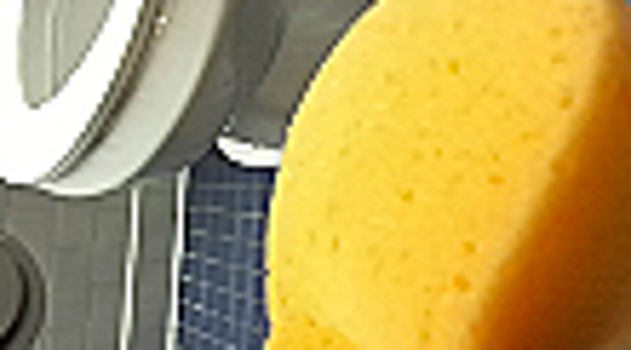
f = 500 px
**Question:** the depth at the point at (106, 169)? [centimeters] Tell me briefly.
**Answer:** 48.4 cm.

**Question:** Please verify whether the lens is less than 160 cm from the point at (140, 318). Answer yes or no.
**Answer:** yes

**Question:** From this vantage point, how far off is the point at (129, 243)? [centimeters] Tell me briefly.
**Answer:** Roughly 111.4 cm.

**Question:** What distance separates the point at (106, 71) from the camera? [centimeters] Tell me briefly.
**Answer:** Roughly 39.7 cm from the viewpoint.

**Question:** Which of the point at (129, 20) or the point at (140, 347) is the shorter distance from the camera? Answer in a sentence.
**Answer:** The closer one is the point at (129, 20).

